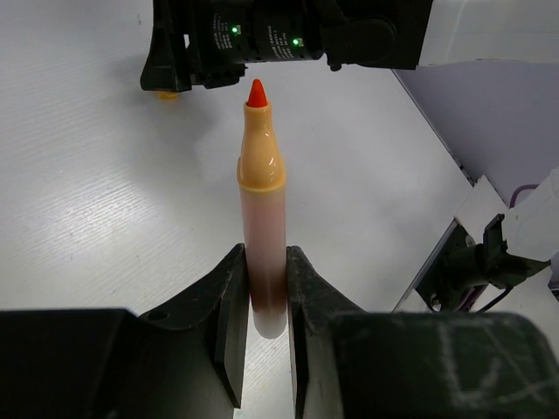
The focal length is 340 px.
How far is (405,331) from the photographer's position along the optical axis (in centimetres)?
3.3

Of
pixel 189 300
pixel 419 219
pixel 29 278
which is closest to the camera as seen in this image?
pixel 189 300

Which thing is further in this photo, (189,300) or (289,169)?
(289,169)

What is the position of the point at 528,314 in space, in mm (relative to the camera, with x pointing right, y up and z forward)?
(484, -197, 662)

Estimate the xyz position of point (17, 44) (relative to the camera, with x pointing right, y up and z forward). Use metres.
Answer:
(-0.266, 0.171, 0.340)

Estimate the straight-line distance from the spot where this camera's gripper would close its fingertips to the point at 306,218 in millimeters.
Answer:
309

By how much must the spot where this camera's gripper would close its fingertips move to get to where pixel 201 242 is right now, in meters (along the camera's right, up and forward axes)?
(-0.081, -0.014, 0.220)

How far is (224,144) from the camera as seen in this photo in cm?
42.7

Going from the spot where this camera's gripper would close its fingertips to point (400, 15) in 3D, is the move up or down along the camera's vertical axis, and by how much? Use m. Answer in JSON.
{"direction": "up", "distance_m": 0.156}

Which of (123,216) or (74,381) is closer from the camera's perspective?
(74,381)

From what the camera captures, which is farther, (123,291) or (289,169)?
(289,169)

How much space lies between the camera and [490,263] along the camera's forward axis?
47.4 cm

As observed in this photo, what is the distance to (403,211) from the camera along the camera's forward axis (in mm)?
570

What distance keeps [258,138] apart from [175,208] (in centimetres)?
29.7

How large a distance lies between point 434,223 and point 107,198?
1.703ft

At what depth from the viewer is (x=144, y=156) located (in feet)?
1.211

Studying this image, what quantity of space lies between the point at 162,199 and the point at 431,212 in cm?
46.7

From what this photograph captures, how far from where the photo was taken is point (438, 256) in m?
0.570

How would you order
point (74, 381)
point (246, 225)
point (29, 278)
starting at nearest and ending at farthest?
point (74, 381) < point (246, 225) < point (29, 278)

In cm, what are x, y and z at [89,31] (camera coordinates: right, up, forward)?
(-21.9, 20.8, 38.4)

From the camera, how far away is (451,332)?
3.3 centimetres

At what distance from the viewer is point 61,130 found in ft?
1.094

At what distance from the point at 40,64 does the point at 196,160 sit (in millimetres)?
179

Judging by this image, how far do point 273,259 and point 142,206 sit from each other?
275 mm

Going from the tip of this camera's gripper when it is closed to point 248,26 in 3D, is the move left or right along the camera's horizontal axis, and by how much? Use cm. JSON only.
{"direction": "left", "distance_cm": 2.3}

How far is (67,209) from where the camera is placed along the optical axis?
1.029 feet

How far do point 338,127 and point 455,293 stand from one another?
0.330 meters
